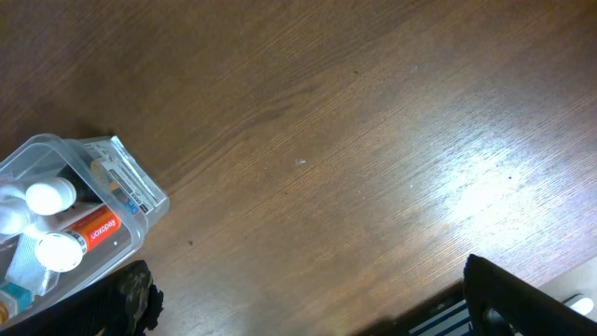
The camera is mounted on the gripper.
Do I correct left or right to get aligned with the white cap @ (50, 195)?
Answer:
Going by the photo, left.
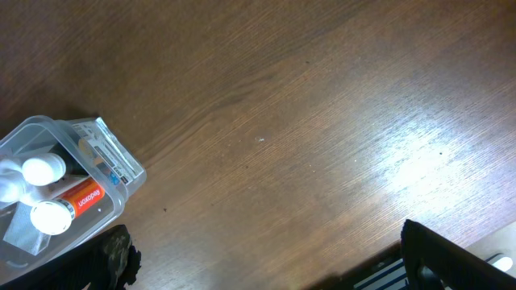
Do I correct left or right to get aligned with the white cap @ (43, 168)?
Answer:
Going by the photo, left.
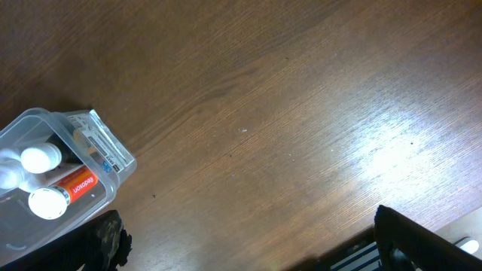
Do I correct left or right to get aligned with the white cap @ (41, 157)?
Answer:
Going by the photo, left.
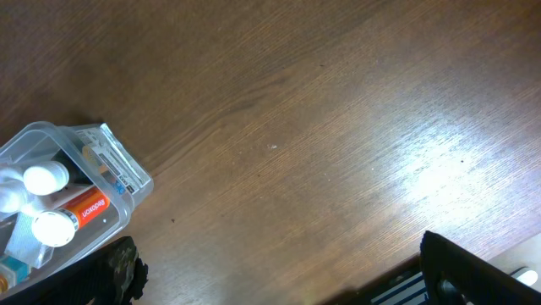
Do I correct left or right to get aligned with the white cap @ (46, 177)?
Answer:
Going by the photo, left.
